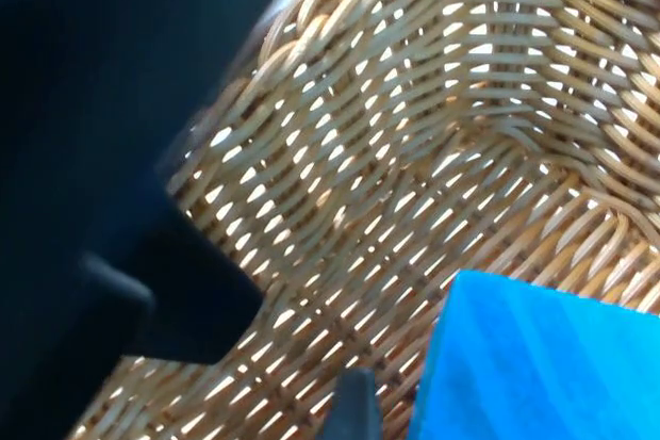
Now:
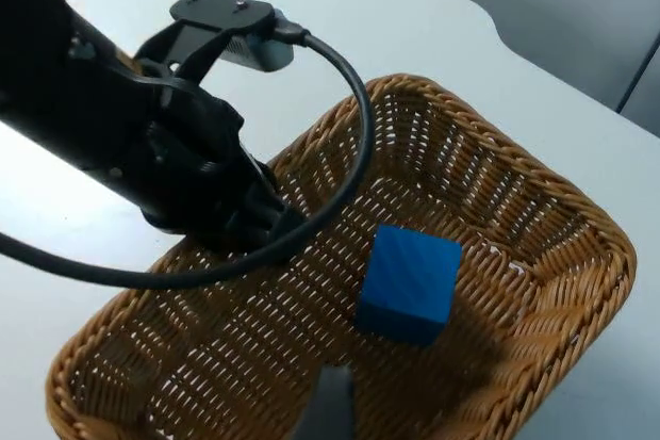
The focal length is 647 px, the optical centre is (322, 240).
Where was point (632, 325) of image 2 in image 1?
out of view
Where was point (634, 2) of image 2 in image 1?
out of view
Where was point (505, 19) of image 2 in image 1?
out of view
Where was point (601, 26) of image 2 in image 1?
out of view
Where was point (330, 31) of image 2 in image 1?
out of view
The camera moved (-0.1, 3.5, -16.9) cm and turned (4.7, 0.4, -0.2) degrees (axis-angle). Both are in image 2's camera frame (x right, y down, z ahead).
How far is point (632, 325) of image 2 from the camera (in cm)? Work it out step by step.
Same point in image 1: out of view, so can't triangulate
Depth ≈ 46.2 cm
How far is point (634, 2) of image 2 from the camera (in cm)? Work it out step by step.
Same point in image 1: out of view, so can't triangulate
Depth ≈ 55.4 cm
